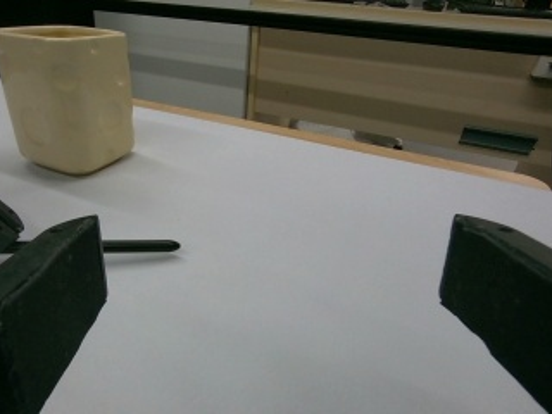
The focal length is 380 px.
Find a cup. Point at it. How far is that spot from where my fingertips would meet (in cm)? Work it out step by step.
Where the fingertips would meet: at (270, 228), depth ≈ 11.2 cm
Cup: at (62, 62), depth ≈ 26.6 cm
Ahead = object depth - fingertip depth = 26.6 - 11.2 = 15.4 cm
Right of the fingertips ≈ -13.6 cm
Down from the fingertips ≈ -10.9 cm
Distance = √(ahead² + right² + down²) = √(15.4² + (-13.6)² + (-10.9)²) = 23.3 cm
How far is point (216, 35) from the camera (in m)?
1.456
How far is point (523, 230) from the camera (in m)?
0.280
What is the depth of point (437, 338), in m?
0.185
